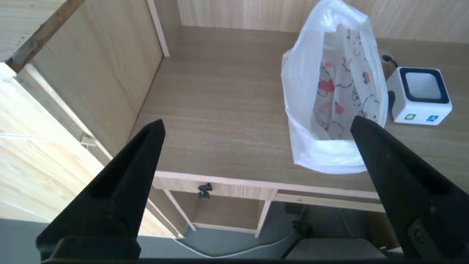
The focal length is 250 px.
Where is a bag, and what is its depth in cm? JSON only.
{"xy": [333, 75], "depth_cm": 56.6}
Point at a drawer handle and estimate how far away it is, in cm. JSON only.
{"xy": [204, 188], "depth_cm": 48.4}
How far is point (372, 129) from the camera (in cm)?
10.8
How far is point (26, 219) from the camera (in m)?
1.124
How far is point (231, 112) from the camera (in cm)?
52.6
